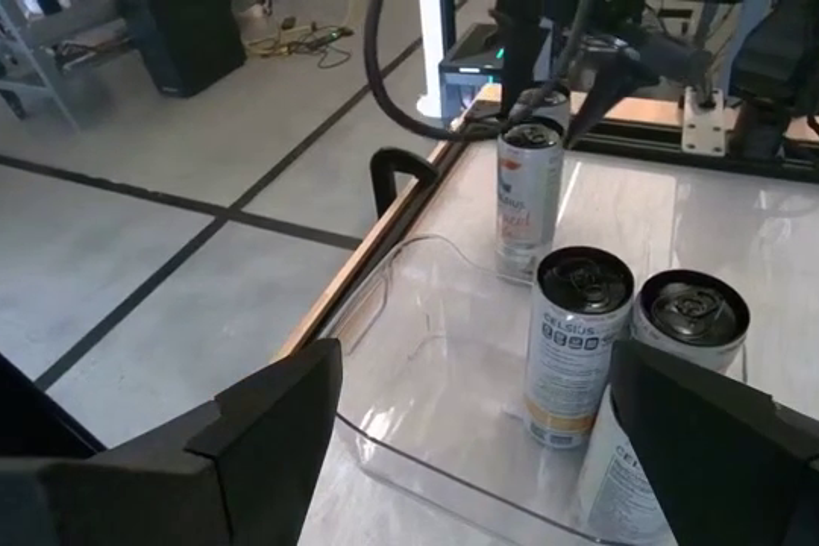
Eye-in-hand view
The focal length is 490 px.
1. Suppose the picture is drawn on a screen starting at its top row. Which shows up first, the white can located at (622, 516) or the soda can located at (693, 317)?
The soda can.
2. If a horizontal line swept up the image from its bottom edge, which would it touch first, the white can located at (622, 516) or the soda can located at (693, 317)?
The white can.
